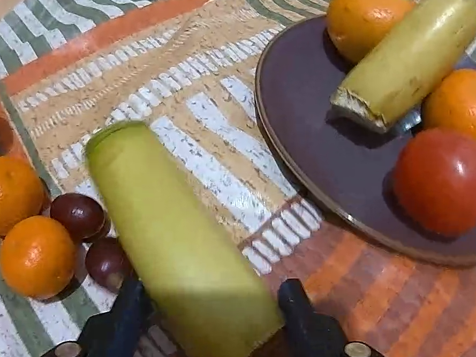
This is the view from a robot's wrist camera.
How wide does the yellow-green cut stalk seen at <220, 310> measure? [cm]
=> 3.3cm.
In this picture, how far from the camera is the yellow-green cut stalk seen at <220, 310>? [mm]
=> 97mm.
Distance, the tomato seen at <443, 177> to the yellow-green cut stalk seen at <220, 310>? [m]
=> 0.102m.
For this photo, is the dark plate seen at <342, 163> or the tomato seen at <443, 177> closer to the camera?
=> The tomato.
